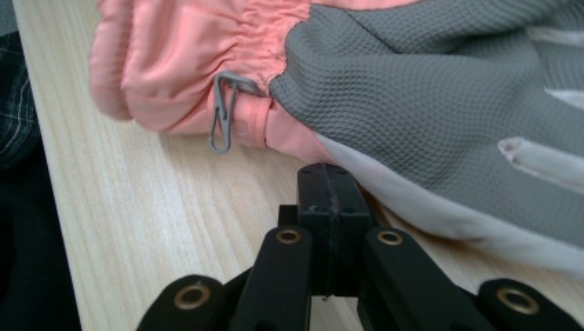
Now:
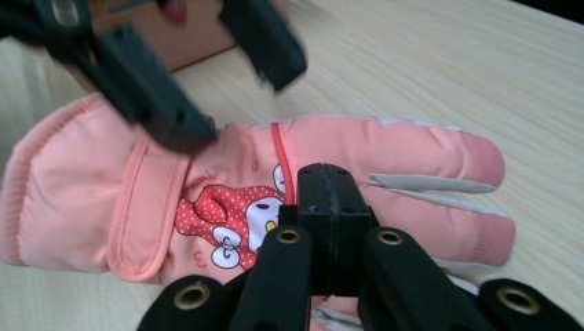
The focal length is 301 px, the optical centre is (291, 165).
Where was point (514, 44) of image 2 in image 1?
out of view
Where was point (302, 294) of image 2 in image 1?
on the gripper
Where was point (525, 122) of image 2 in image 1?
out of view
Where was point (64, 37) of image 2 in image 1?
moved
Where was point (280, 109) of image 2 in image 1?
out of view
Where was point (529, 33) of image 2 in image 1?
out of view
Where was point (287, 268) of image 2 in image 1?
on the gripper
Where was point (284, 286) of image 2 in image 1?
on the gripper
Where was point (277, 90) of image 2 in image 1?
moved
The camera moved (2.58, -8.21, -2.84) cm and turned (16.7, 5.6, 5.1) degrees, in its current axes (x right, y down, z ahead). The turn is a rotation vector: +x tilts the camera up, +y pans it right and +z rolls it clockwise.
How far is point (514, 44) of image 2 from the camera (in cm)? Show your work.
Same point in image 1: out of view, so can't triangulate
Estimated depth: about 32.6 cm
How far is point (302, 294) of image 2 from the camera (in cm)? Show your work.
Same point in image 1: it moves with the camera, so can't triangulate
Estimated depth: about 5.1 cm
